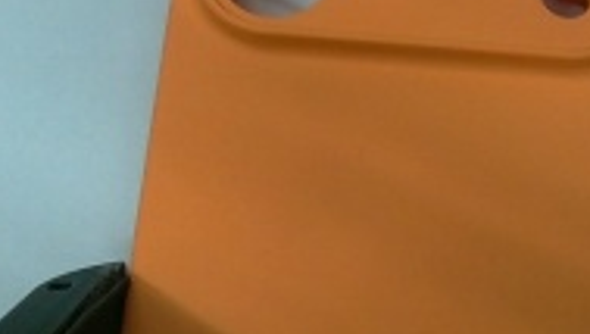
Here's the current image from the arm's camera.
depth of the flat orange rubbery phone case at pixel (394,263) ~8.1 centimetres
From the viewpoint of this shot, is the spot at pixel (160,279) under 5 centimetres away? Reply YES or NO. NO
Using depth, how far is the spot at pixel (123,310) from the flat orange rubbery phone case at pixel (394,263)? ~3.3 centimetres
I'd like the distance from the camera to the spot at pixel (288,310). ~8.0 centimetres
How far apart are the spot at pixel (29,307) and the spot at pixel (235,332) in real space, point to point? ~2.3 centimetres
